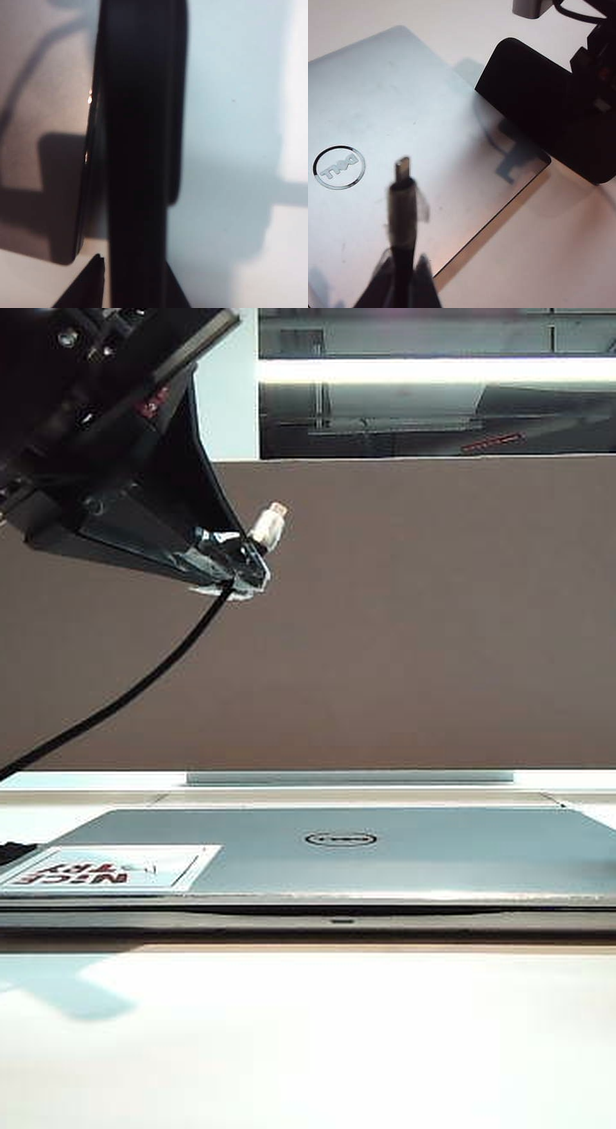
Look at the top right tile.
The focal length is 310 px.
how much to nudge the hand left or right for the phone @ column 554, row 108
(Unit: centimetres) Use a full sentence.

Taken left-right from the claw, the phone @ column 554, row 108 is located 11.8 cm to the right.

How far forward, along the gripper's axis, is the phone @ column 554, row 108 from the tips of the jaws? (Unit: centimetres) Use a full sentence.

The gripper's remaining advance to be level with the phone @ column 554, row 108 is 20.8 cm.

